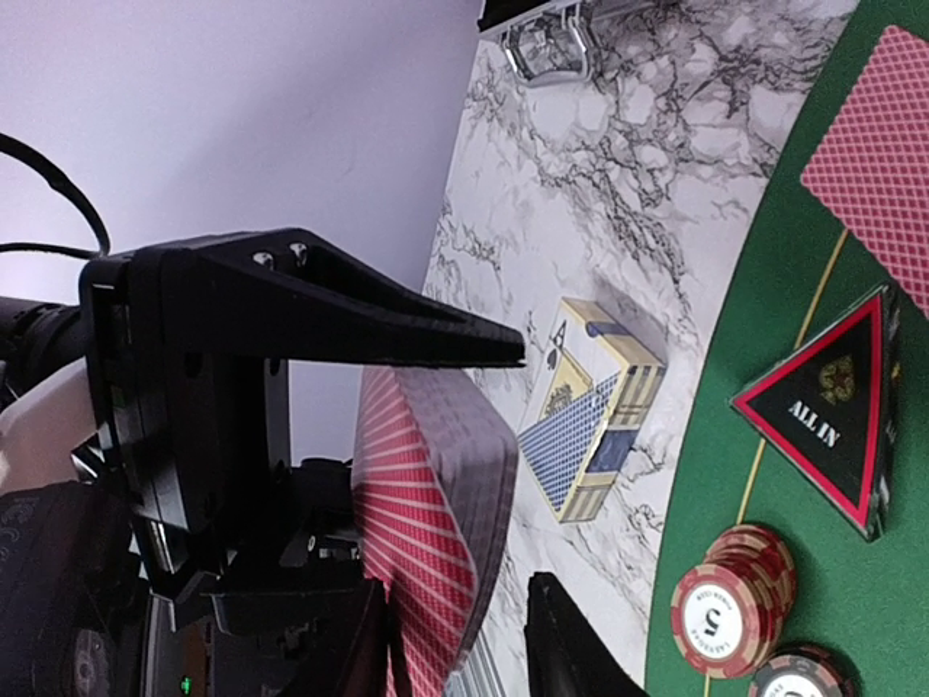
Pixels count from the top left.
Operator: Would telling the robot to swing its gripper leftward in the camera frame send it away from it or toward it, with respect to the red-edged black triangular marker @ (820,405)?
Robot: away from it
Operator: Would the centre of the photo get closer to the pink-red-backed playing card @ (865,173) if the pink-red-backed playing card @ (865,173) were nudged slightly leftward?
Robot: yes
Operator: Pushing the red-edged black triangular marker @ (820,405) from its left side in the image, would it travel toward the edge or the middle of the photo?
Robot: the edge
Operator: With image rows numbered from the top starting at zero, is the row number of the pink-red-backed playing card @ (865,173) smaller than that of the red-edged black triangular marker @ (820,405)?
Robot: yes
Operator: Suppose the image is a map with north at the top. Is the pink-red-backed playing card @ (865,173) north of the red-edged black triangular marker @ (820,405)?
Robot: yes
